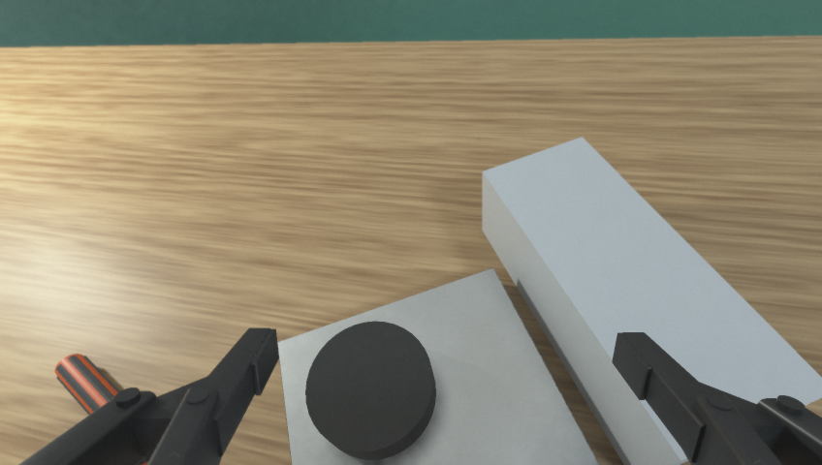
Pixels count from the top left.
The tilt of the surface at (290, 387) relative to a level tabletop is 0°.
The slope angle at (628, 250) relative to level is 0°.
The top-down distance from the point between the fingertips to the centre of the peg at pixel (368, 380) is 0.03m.
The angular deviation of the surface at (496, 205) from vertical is 0°.
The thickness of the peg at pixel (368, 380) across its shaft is 0.05m.
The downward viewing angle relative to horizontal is 51°.
